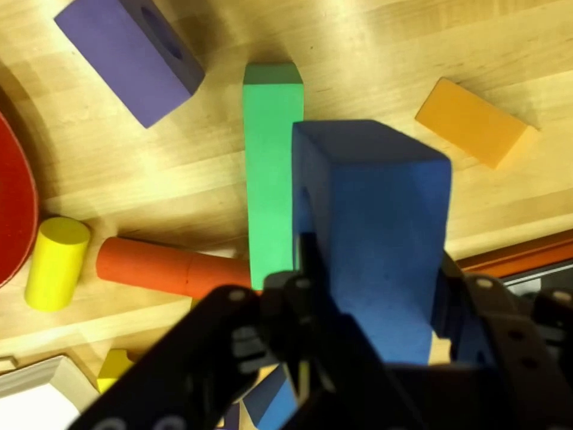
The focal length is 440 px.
Question: For the long green block seen at (272,174) and the yellow cylinder seen at (57,266), whose distance to the camera is larger?
Answer: Looks like the yellow cylinder.

Question: Find which of the red plate and the purple block seen at (127,62) lies farther from the camera.
Answer: The red plate is the more distant one.

Question: Depth check: which is nearer the camera, the red cylinder seen at (169,266) or the blue block seen at (387,227)?
Answer: It looks like the blue block is nearer.

